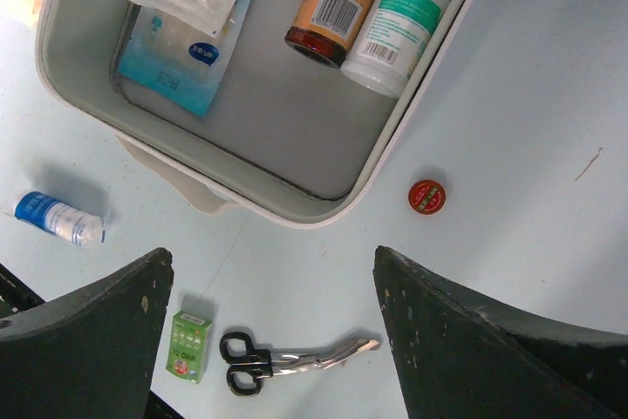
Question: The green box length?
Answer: The overall length of the green box works out to 6.2 cm.

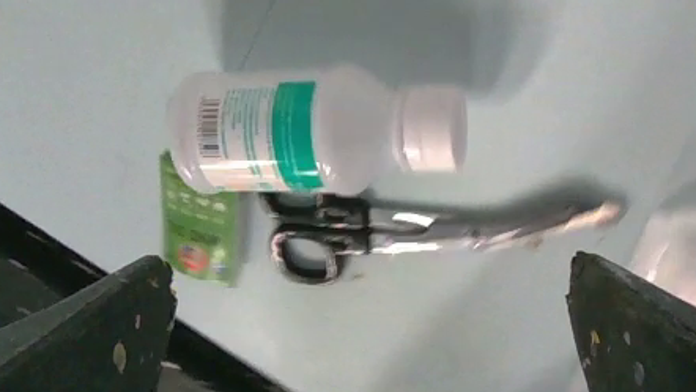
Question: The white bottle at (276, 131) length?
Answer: The overall length of the white bottle at (276, 131) works out to 10.2 cm.

